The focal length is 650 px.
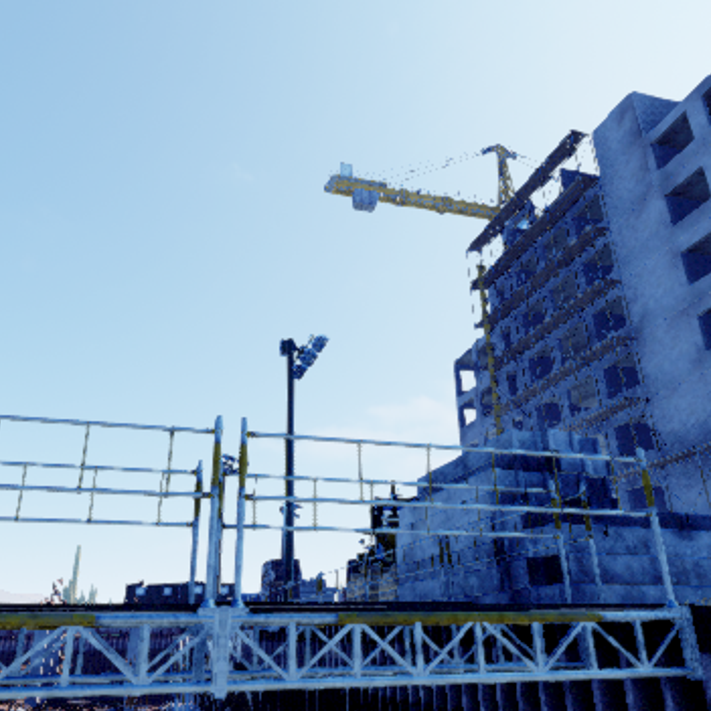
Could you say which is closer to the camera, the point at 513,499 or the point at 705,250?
the point at 513,499

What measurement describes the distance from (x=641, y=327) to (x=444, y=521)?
109ft

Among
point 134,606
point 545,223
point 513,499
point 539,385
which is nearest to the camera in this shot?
point 134,606

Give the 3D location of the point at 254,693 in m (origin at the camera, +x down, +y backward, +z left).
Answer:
(12.33, -23.57, 3.75)

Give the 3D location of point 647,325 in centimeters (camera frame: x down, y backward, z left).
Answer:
(-184, -4015, -1756)

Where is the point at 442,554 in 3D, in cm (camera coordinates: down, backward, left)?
(338, -1113, -145)

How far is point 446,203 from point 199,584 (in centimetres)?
5185

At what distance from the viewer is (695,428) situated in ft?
118

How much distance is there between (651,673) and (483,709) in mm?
4022

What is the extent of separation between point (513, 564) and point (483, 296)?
47.4 meters

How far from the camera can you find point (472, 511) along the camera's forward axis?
11.0 meters

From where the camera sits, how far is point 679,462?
36.8 meters

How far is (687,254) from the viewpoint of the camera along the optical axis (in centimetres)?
3902

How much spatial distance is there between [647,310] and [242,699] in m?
31.2

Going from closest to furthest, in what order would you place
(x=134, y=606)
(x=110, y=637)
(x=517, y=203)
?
(x=134, y=606)
(x=517, y=203)
(x=110, y=637)

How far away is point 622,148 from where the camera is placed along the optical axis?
43.8 metres

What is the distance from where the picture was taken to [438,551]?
474 inches

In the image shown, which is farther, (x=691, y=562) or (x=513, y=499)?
(x=513, y=499)

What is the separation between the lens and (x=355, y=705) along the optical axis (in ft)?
44.0

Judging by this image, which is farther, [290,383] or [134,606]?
[290,383]

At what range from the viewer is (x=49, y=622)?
166 inches

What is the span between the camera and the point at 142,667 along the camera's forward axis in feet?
14.1

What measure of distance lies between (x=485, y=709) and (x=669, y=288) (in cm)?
3532
